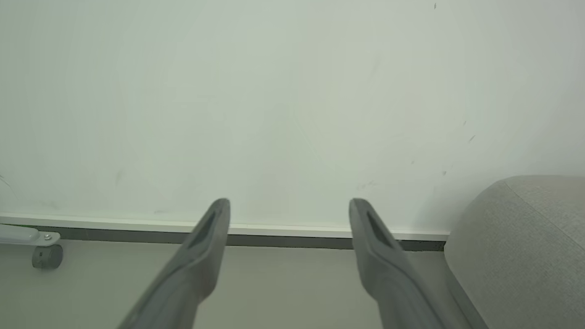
How far away does the spot at pixel (493, 76) sit from the point where this was shot? No need to be exact.
25 inches.
The spot at pixel (278, 126): less than 18 inches from camera? Yes or no?
No.
The spot at pixel (573, 94) is how far from the camera? No need to be exact.
26 inches.
Which of the spot at pixel (543, 313) and the spot at pixel (308, 310) is at the front, depth-wise?
The spot at pixel (543, 313).
Could you check if the spot at pixel (115, 216) is closer to the camera than 70 inches? Yes or no?
Yes.
